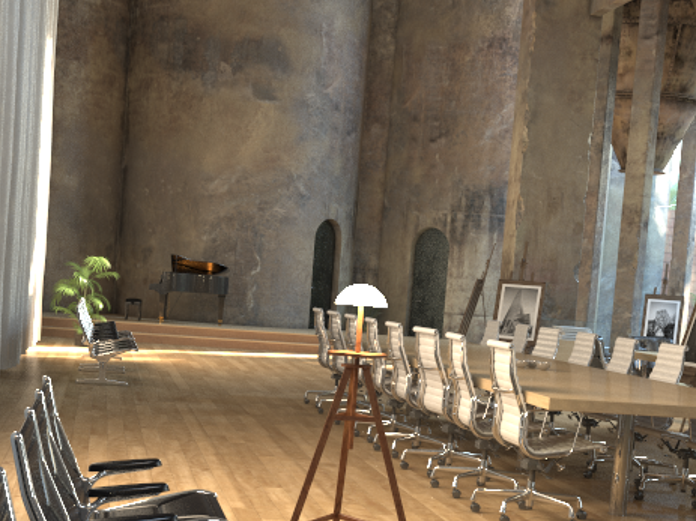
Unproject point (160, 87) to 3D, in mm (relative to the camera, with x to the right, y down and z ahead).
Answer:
(-3756, -3417, 26852)

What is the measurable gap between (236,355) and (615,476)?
14.3 m

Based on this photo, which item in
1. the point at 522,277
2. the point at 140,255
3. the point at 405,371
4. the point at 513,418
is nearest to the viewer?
the point at 513,418

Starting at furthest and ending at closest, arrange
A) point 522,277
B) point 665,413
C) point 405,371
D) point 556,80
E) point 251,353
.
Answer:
point 251,353 → point 556,80 → point 522,277 → point 405,371 → point 665,413

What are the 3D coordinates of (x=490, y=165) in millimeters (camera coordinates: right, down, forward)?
(2916, -1904, 27373)

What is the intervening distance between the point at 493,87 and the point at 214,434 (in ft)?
59.1

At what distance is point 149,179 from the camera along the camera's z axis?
26891 millimetres

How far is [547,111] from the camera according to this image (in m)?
20.7

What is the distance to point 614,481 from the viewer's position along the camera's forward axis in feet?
26.2

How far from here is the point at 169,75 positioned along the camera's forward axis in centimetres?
2674

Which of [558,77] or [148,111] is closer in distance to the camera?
[558,77]

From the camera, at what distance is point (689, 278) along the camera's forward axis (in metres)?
25.2

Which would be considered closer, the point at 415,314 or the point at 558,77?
the point at 558,77

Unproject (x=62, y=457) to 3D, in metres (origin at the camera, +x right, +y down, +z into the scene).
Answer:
(-1.05, 0.73, 4.82)

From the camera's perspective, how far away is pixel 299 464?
916 centimetres

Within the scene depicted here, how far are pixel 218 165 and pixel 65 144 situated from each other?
9.86ft

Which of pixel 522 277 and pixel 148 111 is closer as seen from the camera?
pixel 522 277

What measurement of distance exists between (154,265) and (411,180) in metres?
5.69

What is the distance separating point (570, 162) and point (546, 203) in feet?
2.40

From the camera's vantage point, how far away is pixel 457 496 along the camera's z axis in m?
8.15

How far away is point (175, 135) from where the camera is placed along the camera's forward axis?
26590mm

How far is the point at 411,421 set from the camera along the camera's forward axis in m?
12.9

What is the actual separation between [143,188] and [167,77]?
2255 millimetres
